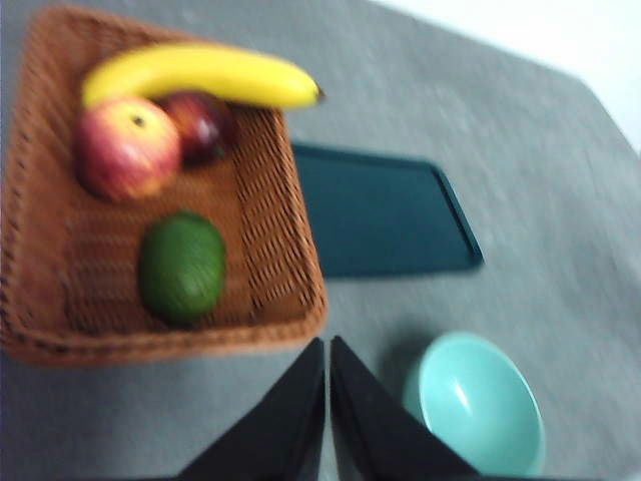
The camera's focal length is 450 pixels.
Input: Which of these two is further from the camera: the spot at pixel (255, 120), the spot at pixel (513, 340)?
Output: the spot at pixel (513, 340)
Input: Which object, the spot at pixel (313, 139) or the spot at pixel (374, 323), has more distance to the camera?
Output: the spot at pixel (313, 139)
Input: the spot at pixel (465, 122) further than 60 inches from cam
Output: no
